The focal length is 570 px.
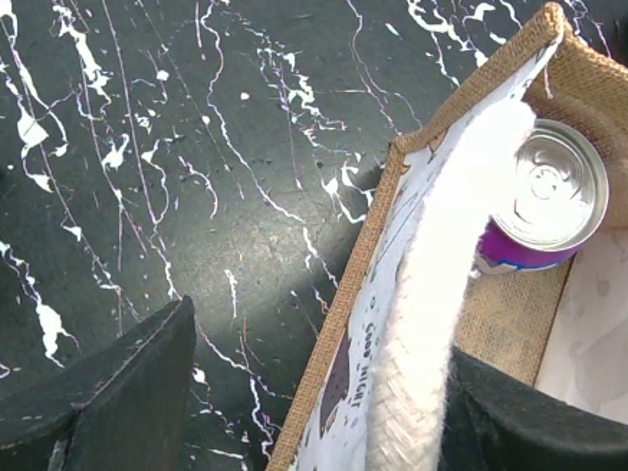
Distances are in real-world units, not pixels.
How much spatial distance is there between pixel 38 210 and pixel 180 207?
0.252 ft

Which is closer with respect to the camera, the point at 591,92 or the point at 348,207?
the point at 591,92

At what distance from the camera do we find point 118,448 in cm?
9.0

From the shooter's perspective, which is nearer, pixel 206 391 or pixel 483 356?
pixel 206 391

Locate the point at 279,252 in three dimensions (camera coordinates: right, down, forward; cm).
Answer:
(-2.0, 0.9, 32.0)

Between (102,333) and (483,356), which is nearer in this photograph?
(102,333)

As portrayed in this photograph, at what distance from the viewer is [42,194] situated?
30.4cm

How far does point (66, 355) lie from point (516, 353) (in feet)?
0.829

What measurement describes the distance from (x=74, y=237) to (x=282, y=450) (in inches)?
6.37

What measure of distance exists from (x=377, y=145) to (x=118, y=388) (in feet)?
0.884

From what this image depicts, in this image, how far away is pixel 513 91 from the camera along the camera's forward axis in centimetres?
18.8

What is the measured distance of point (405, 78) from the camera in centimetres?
34.7

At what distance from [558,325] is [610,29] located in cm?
19.9

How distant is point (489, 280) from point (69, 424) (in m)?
0.293

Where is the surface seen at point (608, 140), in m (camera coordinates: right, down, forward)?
(0.115, -0.037, 0.224)

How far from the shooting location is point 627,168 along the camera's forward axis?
0.752 feet

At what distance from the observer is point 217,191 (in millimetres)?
319

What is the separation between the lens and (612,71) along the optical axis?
0.188m

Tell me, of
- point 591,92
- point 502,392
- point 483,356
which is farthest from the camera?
point 483,356

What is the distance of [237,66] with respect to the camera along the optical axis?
332mm

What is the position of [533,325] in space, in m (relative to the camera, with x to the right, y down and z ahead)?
(0.129, 0.053, 0.335)

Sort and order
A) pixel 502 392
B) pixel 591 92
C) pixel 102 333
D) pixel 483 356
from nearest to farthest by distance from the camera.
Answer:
pixel 502 392
pixel 591 92
pixel 102 333
pixel 483 356

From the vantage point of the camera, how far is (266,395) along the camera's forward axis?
308 millimetres
